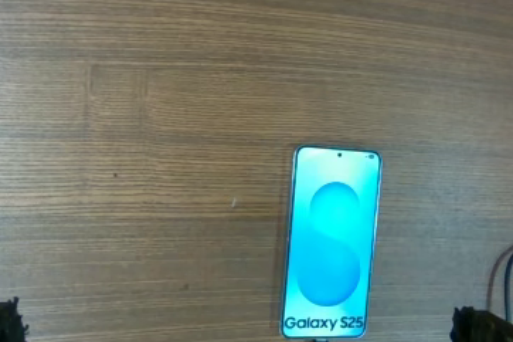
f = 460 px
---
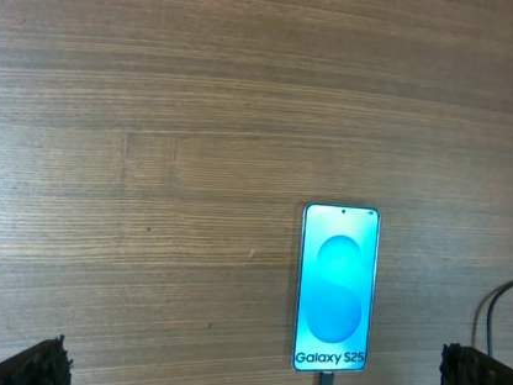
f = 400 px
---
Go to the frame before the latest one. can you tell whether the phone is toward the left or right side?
right
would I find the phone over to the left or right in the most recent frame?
right
